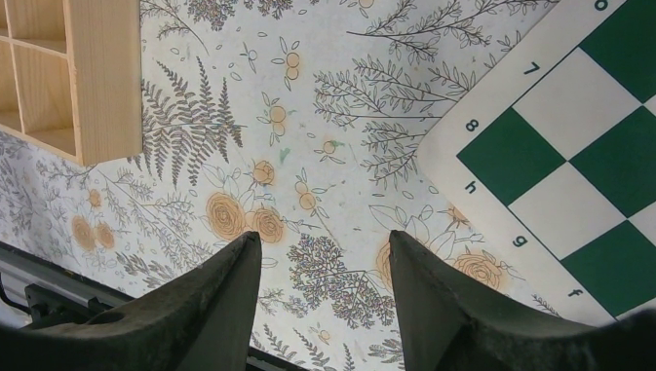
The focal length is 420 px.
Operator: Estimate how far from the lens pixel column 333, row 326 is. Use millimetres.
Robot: It's roughly 302mm from the lens.
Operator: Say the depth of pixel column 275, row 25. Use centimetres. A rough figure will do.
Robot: Roughly 26cm.
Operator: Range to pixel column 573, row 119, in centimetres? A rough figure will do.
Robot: 19cm or so.
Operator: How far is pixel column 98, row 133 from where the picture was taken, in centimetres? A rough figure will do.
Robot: Somewhere near 32cm.
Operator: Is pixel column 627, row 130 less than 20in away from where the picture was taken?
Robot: Yes
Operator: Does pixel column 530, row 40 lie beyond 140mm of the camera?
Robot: Yes
